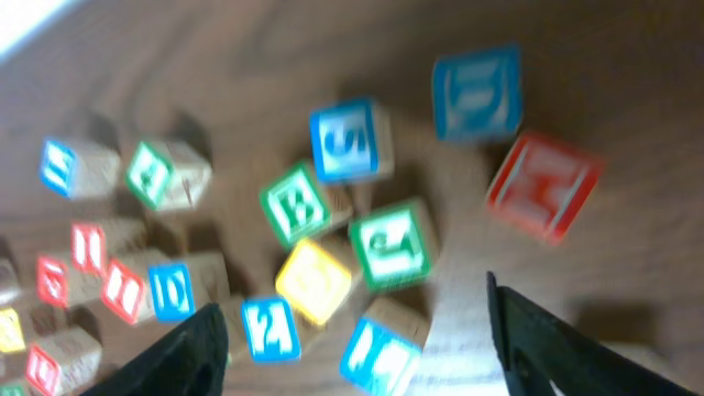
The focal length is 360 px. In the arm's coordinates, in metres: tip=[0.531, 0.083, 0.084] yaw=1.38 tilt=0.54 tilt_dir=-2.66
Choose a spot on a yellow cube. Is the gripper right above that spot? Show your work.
Yellow cube: pixel (319, 275)
Spot straight below the gripper: (398, 277)
Offset right in the picture ≈ -0.037 m
Offset up in the picture ≈ -0.002 m
Picture right, in the arm's axes = (cos(yaw), sin(yaw)) = (cos(1.38), sin(1.38)) = (0.190, 0.982)
Picture up, in the arm's axes = (-sin(yaw), cos(yaw)) = (-0.982, 0.190)
Move = offset right × picture right + offset up × picture up = -0.037 × (0.190, 0.982) + (-0.002) × (-0.982, 0.190) = (-0.005, -0.037) m
Goal = tip + move = (0.531, 0.083) + (-0.005, -0.037) = (0.526, 0.046) m
Length of the move = √((-0.005)² + (-0.037)²) = 0.037 m
Lined up (within 0.02 m)? 0.037 ≥ 0.02, so no
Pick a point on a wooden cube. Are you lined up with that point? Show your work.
Wooden cube: pixel (306, 207)
Spot straight below the gripper: (398, 277)
Offset right in the picture ≈ -0.043 m
Offset up in the picture ≈ 0.029 m
Picture right, in the arm's axes = (cos(yaw), sin(yaw)) = (cos(1.38), sin(1.38)) = (0.190, 0.982)
Picture up, in the arm's axes = (-sin(yaw), cos(yaw)) = (-0.982, 0.190)
Move = offset right × picture right + offset up × picture up = -0.043 × (0.190, 0.982) + 0.029 × (-0.982, 0.190) = (-0.037, -0.037) m
Goal = tip + move = (0.531, 0.083) + (-0.037, -0.037) = (0.494, 0.046) m
Length of the move = √((-0.037)² + (-0.037)²) = 0.052 m
Lined up (within 0.02 m)? 0.052 ≥ 0.02, so no
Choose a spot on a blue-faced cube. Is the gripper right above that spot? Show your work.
Blue-faced cube: pixel (477, 100)
Spot straight below the gripper: (398, 277)
Offset right in the picture ≈ 0.031 m
Offset up in the picture ≈ 0.071 m
Picture right, in the arm's axes = (cos(yaw), sin(yaw)) = (cos(1.38), sin(1.38)) = (0.190, 0.982)
Picture up, in the arm's axes = (-sin(yaw), cos(yaw)) = (-0.982, 0.190)
Move = offset right × picture right + offset up × picture up = 0.031 × (0.190, 0.982) + 0.071 × (-0.982, 0.190) = (-0.064, 0.044) m
Goal = tip + move = (0.531, 0.083) + (-0.064, 0.044) = (0.467, 0.127) m
Length of the move = √((-0.064)² + 0.044²) = 0.078 m
Lined up (within 0.02 m)? 0.078 ≥ 0.02, so no
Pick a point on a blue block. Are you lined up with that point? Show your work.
Blue block: pixel (267, 314)
Spot straight below the gripper: (398, 277)
Offset right in the picture ≈ -0.066 m
Offset up in the picture ≈ -0.024 m
Picture right, in the arm's axes = (cos(yaw), sin(yaw)) = (cos(1.38), sin(1.38)) = (0.190, 0.982)
Picture up, in the arm's axes = (-sin(yaw), cos(yaw)) = (-0.982, 0.190)
Move = offset right × picture right + offset up × picture up = -0.066 × (0.190, 0.982) + (-0.024) × (-0.982, 0.190) = (0.011, -0.069) m
Goal = tip + move = (0.531, 0.083) + (0.011, -0.069) = (0.542, 0.014) m
Length of the move = √(0.011² + (-0.069)²) = 0.070 m
Lined up (within 0.02 m)? 0.070 ≥ 0.02, so no
